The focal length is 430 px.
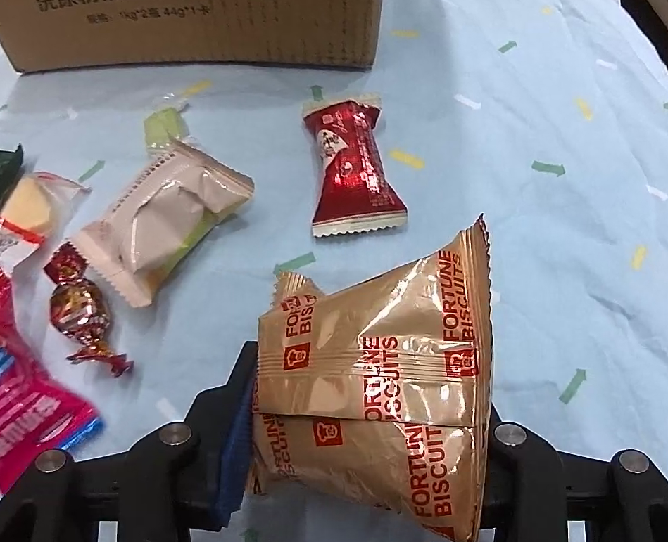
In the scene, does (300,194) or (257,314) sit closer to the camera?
(257,314)

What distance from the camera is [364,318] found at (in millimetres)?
87

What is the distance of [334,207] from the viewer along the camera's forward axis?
0.518ft

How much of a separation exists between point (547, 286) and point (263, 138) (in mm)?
134

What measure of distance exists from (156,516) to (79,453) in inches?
3.91

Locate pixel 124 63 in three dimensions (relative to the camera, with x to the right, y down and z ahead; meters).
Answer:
(-0.120, -0.115, 0.204)

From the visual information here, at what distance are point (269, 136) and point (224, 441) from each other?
0.14m

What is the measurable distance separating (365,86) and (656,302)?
16.7 cm

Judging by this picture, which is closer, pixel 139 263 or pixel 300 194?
pixel 139 263

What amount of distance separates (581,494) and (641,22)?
4.613 feet

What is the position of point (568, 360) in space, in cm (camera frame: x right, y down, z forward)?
(8.5, 3.4, 14.0)

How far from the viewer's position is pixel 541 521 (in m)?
0.05

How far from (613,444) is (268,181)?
17.1 centimetres

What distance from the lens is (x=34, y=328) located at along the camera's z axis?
5.76 inches

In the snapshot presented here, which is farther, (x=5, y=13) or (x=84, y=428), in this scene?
(x=5, y=13)

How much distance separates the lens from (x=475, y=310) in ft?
0.27

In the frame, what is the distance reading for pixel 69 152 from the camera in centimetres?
18.2

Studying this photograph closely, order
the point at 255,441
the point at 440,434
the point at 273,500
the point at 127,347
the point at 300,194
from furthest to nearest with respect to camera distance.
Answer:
the point at 300,194 → the point at 127,347 → the point at 273,500 → the point at 255,441 → the point at 440,434

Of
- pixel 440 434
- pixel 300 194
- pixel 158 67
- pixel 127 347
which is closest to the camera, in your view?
pixel 440 434

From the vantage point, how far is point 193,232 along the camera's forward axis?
15.0 centimetres

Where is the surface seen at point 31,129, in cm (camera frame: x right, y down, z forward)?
(-17.1, -7.5, 19.1)

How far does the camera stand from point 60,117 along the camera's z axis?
193mm

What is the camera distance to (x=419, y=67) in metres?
0.20
